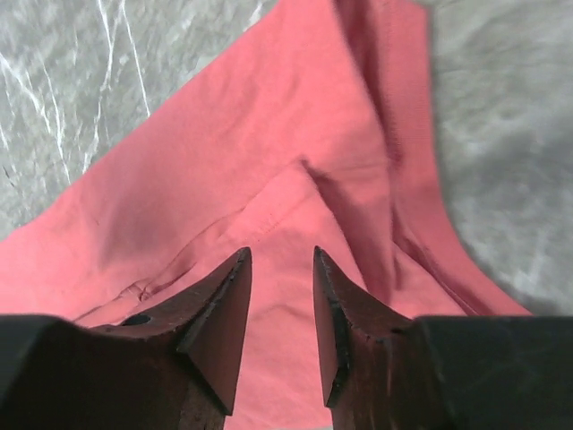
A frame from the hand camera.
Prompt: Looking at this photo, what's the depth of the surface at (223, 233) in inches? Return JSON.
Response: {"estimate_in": 8.9}

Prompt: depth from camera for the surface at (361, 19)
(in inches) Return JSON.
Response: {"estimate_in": 6.5}

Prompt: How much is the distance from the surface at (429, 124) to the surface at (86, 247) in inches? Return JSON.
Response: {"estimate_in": 11.2}

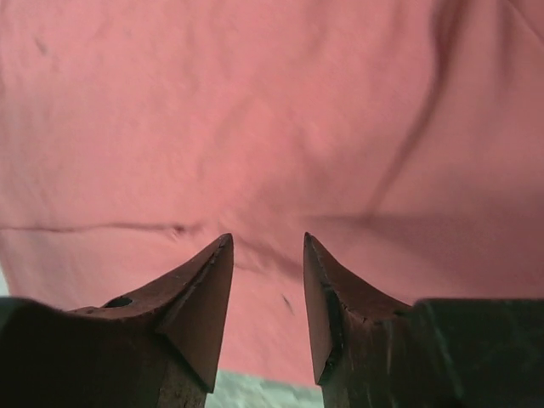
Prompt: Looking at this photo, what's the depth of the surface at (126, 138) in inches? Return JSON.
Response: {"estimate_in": 9.6}

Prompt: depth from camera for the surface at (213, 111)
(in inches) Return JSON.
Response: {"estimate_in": 7.7}

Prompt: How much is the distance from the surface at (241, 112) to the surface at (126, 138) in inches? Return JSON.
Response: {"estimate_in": 4.3}

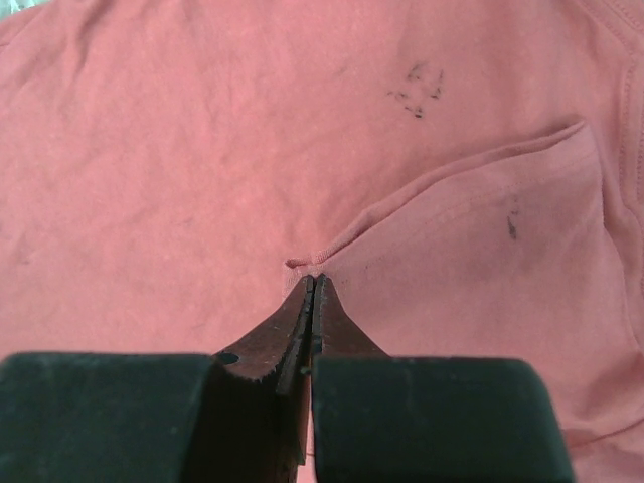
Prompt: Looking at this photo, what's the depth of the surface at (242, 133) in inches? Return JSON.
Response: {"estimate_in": 8.3}

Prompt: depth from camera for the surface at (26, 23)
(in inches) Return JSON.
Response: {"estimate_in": 8.2}

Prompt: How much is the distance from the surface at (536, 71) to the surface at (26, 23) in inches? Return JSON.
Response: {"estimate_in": 10.6}

